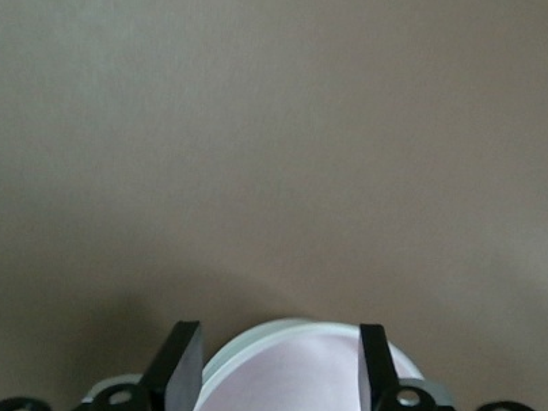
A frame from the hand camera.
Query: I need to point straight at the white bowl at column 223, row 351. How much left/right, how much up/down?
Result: 1.2 inches left; 1.4 inches down
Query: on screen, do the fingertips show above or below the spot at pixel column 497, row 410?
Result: above
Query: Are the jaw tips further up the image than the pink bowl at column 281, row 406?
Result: yes
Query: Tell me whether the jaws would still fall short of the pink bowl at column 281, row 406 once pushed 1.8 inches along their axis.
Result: yes
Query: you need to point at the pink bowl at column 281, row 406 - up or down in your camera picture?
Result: down
